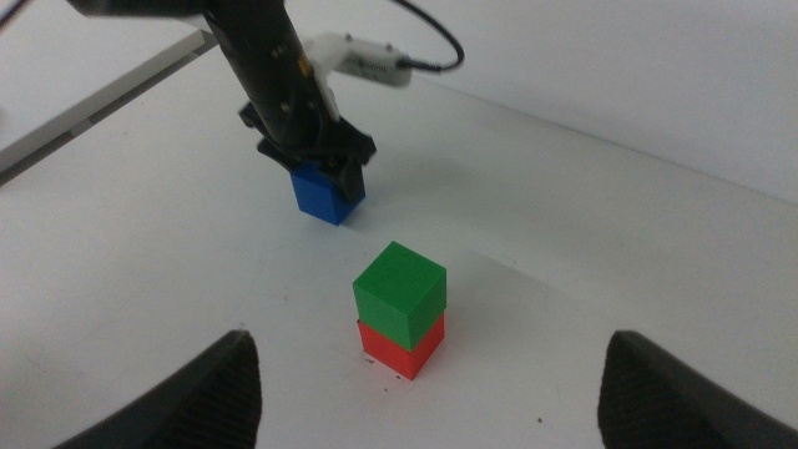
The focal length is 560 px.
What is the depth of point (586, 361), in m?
0.47
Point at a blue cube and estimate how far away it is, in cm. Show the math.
Pixel: (322, 203)
Edge pixels: (291, 177), (350, 212)
Size in pixels = sqrt((350 - 291)^2 + (212 - 177)^2) = 69 px
Actual size ≈ 6.7 cm
Depth = focal length * actual size / size in pixels = 560 * 6.7 / 69 = 54.4 cm
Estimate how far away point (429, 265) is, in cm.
41.3
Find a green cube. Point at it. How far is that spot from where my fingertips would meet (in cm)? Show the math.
Where the fingertips would meet: at (431, 373), depth ≈ 11.9 cm
Green cube: at (400, 286), depth ≈ 40.2 cm
Forward = object depth - fingertip depth = 40.2 - 11.9 = 28.3 cm
Right of the fingertips ≈ -0.6 cm
Down from the fingertips ≈ 1.3 cm
Distance = sqrt(forward^2 + right^2 + down^2) = sqrt(28.3^2 + (-0.6)^2 + 1.3^2) = 28.3 cm
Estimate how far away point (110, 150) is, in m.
0.67
